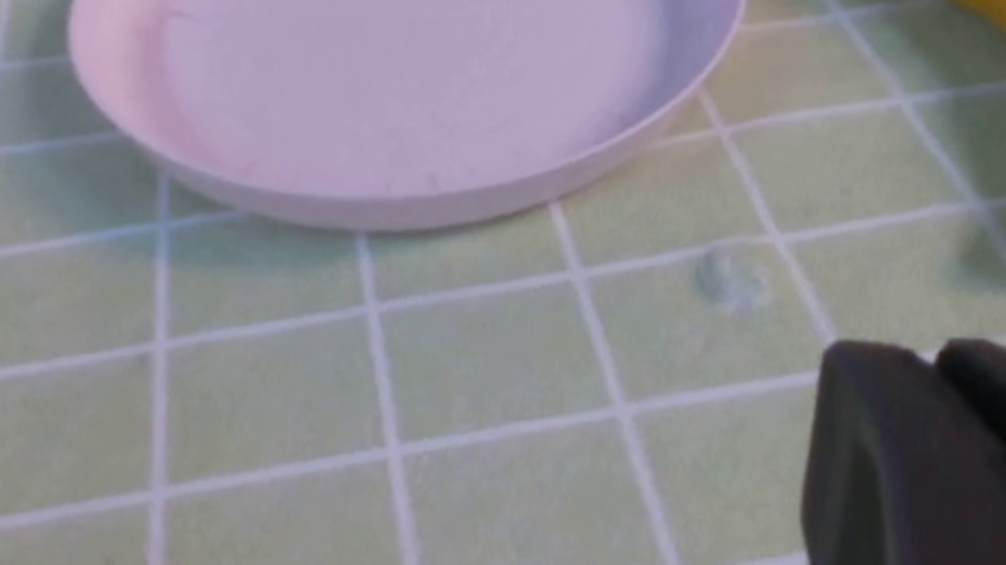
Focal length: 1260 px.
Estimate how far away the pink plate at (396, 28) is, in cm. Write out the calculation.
True size ≈ 18.4 cm
Edge pixels: (69, 48), (742, 0)
Apparent size = sqrt((742 - 69)^2 + (48 - 0)^2) = 675 px
Depth = focal length * true size / apparent size = 1260 * 18.4 / 675 = 34.3 cm
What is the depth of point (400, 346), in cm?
28.3
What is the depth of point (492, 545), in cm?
24.4
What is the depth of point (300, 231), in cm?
31.3
